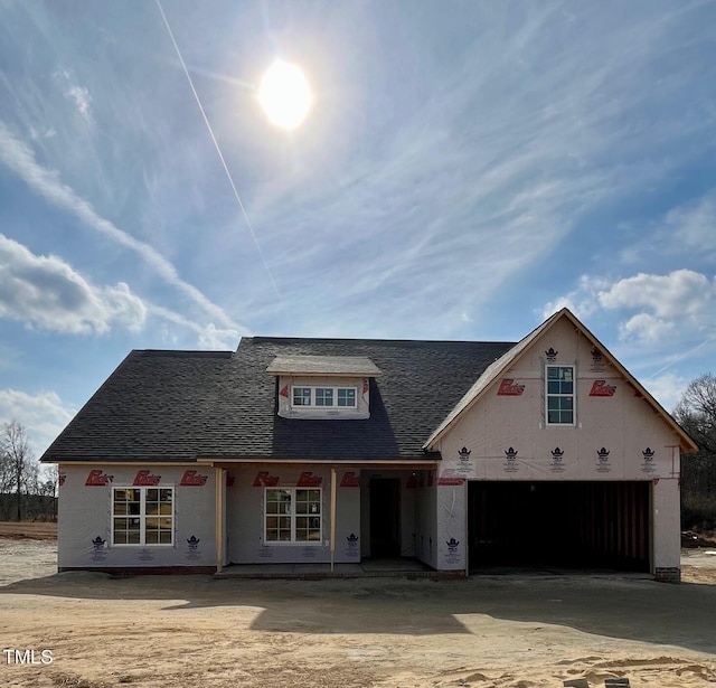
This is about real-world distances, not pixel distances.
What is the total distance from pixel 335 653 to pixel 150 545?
9.60 m

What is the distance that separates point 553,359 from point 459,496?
3928 mm

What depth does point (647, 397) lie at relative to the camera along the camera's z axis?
53.9 feet

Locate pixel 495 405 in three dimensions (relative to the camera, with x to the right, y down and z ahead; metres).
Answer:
(3.23, 1.45, 16.36)

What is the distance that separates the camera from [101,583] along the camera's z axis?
1506 centimetres

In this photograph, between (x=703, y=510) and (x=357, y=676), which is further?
(x=703, y=510)

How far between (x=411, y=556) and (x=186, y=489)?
21.0ft

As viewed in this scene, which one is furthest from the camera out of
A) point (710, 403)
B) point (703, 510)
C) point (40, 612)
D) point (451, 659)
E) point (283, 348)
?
point (710, 403)

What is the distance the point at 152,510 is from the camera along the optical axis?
1677 cm

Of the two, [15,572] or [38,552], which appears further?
[38,552]

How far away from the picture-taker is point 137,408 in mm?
18516

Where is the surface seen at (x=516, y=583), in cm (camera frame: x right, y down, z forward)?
(356, 539, 1564)

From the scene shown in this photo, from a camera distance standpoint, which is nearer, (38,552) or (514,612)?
(514,612)

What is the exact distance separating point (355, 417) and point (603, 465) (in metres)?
6.18

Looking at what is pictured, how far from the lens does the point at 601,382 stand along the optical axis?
16.5 meters

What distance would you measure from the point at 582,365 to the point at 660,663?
9.23 metres

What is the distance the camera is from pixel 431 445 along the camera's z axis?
641 inches

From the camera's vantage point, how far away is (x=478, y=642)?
928 cm

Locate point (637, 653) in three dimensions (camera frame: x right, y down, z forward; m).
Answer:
(3.45, 3.83, 8.59)

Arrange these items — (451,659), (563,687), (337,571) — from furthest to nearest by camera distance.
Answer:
(337,571) → (451,659) → (563,687)

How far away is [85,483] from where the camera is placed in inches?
658

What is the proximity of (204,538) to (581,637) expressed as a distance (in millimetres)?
9837

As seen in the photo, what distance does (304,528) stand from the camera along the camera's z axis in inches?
688
